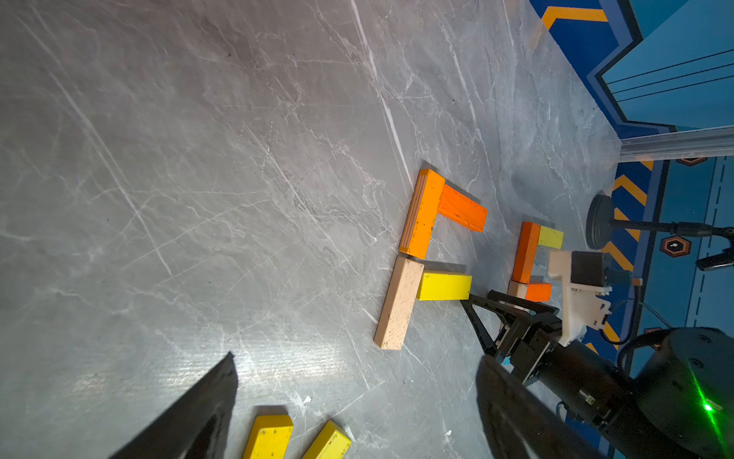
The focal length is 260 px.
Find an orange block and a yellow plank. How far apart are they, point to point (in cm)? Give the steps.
Orange block: pixel (429, 185), depth ~ 27.1 cm
Yellow plank: pixel (442, 285), depth ~ 29.8 cm
Gap across the image ~ 10.7 cm
Depth gap = 29.8 - 27.1 = 2.7 cm
Total distance = sqrt(gap across the image**2 + depth gap**2) = sqrt(10.7**2 + 2.7**2) = 11.0 cm
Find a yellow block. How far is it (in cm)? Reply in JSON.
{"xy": [332, 442], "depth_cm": 23.8}
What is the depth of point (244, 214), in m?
0.191
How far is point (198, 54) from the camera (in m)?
0.167
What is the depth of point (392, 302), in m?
0.262
